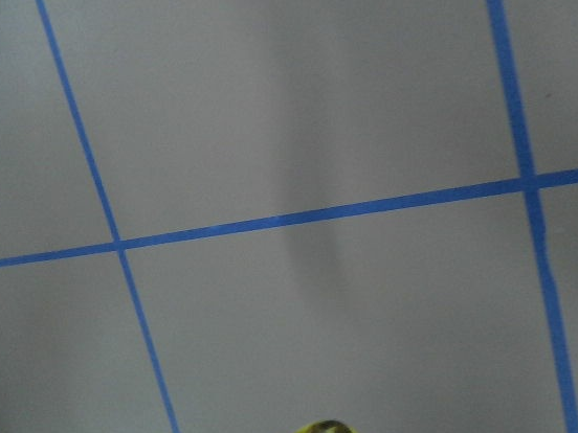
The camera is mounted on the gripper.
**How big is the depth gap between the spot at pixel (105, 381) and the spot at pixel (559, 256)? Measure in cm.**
Approximately 23.3 cm.

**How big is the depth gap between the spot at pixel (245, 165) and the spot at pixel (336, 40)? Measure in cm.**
Approximately 5.9 cm.

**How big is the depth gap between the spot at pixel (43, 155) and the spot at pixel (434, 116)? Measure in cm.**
Approximately 17.3 cm.

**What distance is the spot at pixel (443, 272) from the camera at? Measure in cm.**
Roughly 37.7 cm.

